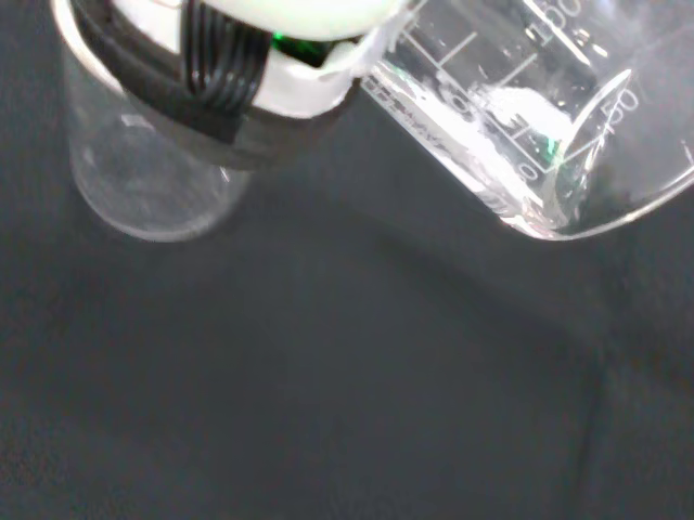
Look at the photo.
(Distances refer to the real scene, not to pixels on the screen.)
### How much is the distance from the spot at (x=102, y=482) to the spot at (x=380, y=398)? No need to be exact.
0.10 m

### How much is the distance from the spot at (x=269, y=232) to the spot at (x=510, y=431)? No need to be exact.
0.13 m

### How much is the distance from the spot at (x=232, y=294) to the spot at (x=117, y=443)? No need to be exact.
0.07 m

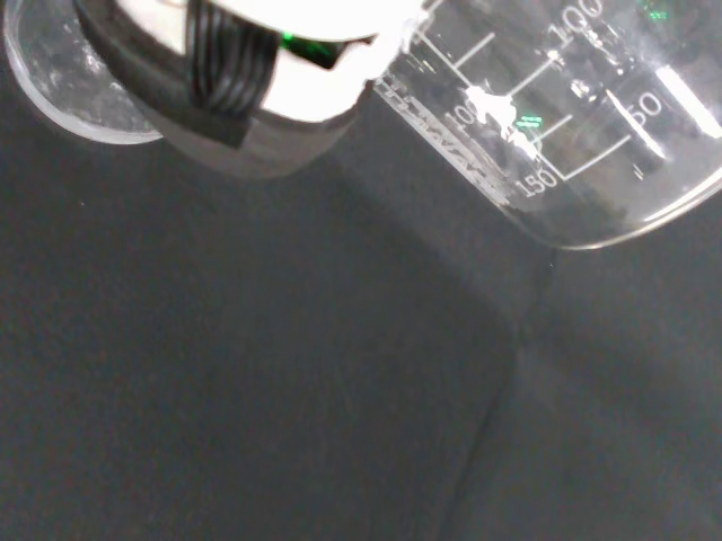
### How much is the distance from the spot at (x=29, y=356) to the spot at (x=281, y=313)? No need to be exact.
0.09 m

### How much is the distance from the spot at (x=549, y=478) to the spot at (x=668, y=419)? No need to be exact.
0.10 m

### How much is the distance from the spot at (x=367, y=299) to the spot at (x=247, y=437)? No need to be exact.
0.07 m

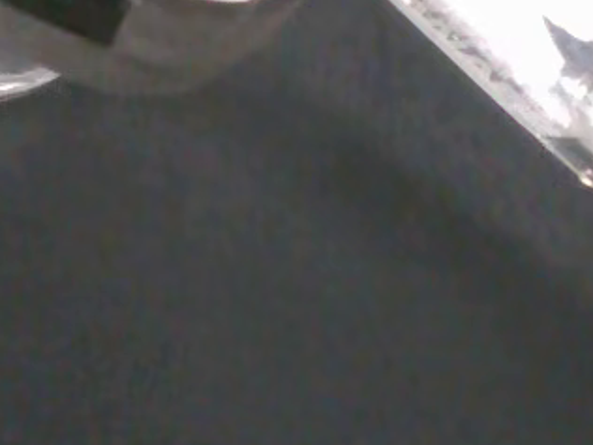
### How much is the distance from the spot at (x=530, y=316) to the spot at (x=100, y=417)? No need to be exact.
0.11 m

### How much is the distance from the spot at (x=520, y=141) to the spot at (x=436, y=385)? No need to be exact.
0.07 m

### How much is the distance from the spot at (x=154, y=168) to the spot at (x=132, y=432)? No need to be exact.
0.06 m

